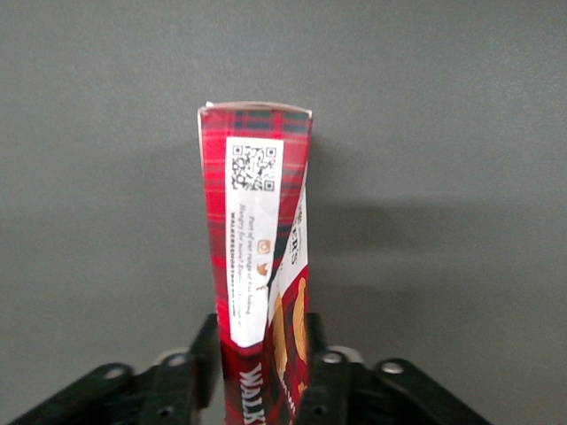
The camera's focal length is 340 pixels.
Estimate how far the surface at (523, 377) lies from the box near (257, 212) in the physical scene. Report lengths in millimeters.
Roughly 252 mm in a straight line.
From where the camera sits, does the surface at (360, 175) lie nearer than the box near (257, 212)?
no
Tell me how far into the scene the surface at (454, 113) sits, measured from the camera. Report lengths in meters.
About 0.215 m.
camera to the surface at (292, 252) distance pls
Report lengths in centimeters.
About 19.8 cm from the camera.
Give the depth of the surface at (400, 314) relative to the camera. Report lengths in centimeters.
It's 23.9 cm away.
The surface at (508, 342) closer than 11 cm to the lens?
no
